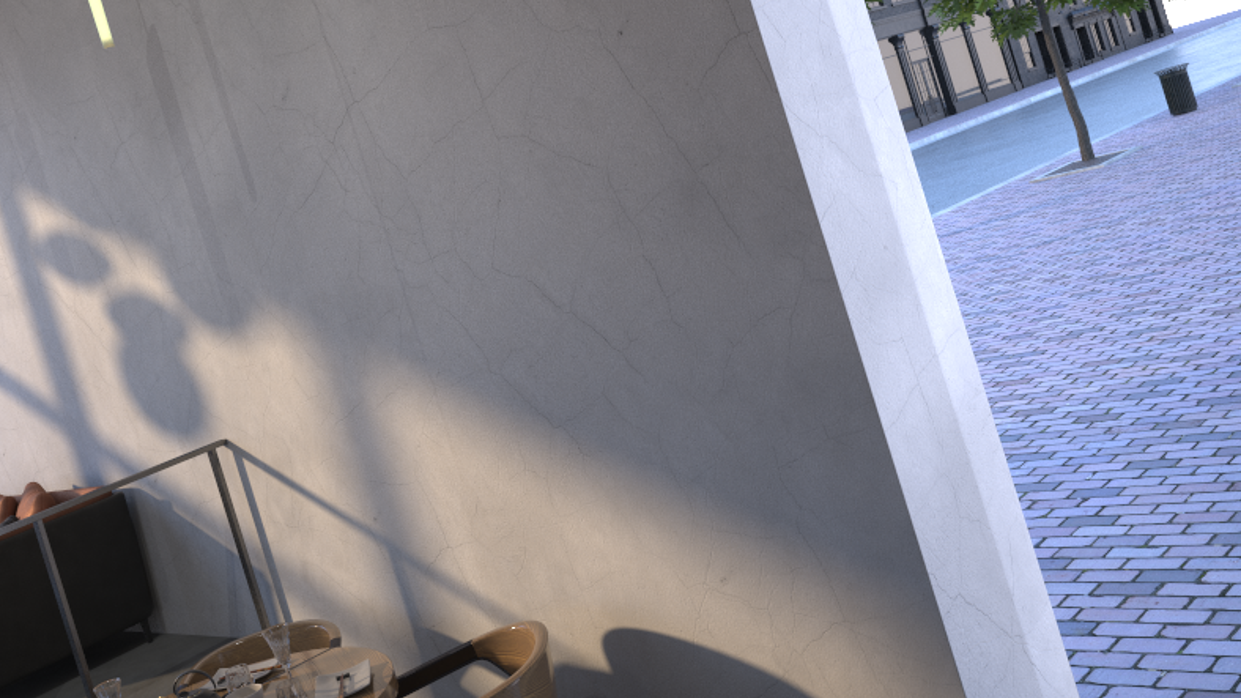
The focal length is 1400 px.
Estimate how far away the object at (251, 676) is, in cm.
451.8
